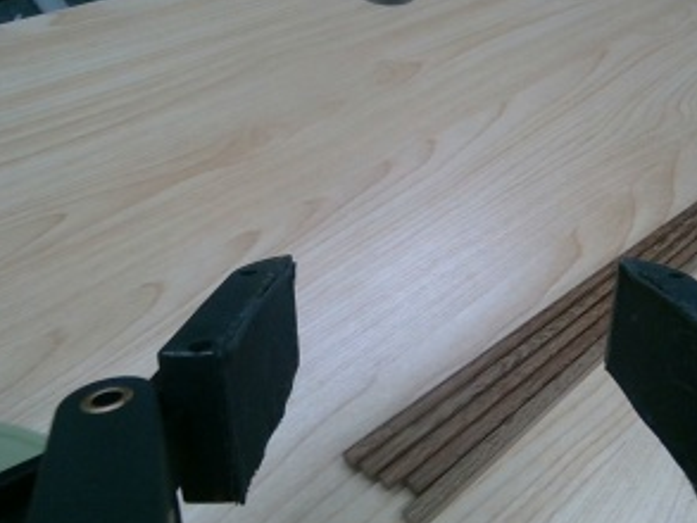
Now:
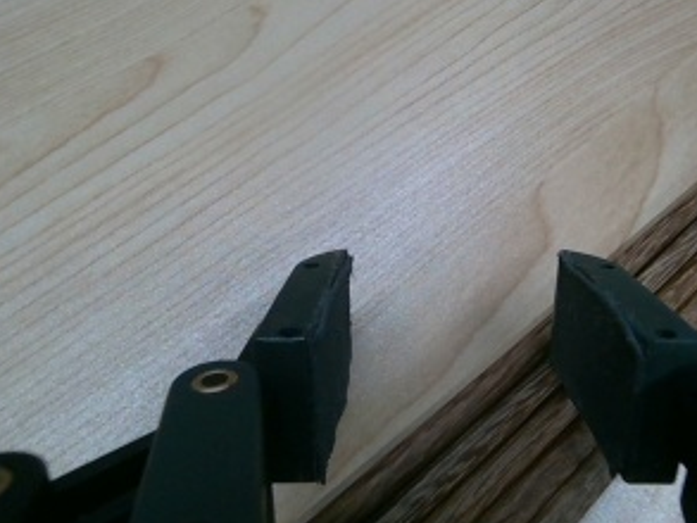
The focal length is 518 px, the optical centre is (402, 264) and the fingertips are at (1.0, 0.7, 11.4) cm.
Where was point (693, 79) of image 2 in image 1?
[650, 183]
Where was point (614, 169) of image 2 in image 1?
[611, 223]
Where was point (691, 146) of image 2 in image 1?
[649, 215]
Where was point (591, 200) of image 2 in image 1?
[601, 236]
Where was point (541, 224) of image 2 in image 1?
[576, 247]
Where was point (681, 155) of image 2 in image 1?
[644, 219]
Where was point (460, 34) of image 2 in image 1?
[532, 156]
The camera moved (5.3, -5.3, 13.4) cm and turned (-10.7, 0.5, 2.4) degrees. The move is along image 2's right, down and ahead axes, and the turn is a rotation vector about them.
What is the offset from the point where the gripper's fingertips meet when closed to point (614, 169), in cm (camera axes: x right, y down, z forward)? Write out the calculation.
In image 1: (611, 223)
Lens distortion: small
Without the rotation = (611, 223) rotated by (10.7, -0.5, -2.4) degrees = (609, 114)
Shift in y = 114 - 169 = -55 px
Pixels from centre = 114 - 264 = -150 px
Depth = (focal length · move down - pixels from centre · move ahead) / shift = (518 · (-5.3) - (-150) · 13.4) / (-55) = (-2745.4 - (-2010)) / (-55) = -735.4 / (-55) = 13.4 cm
Right of the camera = (x - centre x) · depth / focal length = (614 - 402) · 13.4 / 518 = 5.5 cm
Down from the camera = (y - centre y) · depth / focal length = (169 - 264) · 13.4 / 518 = -2.5 cm
From the fingertips = (right, down, depth) - fingertips = (5.5, -2.5, 13.4) - (1.0, 0.7, 11.4) = (4.5, -3.2, 2.0) cm
Between the fingers? no
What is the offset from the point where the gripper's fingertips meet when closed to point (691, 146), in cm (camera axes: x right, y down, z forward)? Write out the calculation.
In image 1: (649, 215)
Lens distortion: too large to triangulate
Depth ≈ 14.3 cm
Right of the camera = (x - centre x) · depth / focal length = (691 - 402) · 14.3 / 518 = 8.0 cm
Down from the camera = (y - centre y) · depth / focal length = (146 - 264) · 14.3 / 518 = -3.3 cm
From the fingertips = (right, down, depth) - fingertips = (8.0, -3.3, 14.3) - (1.0, 0.7, 11.4) = (7.0, -4.0, 2.9) cm
Between the fingers? no
